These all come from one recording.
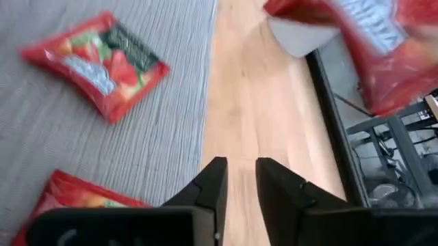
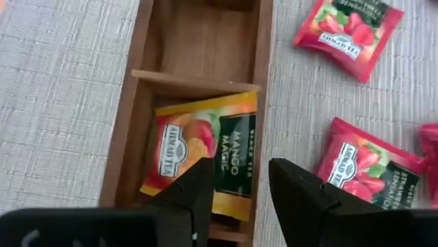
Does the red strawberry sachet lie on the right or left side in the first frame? left
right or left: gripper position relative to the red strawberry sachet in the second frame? left
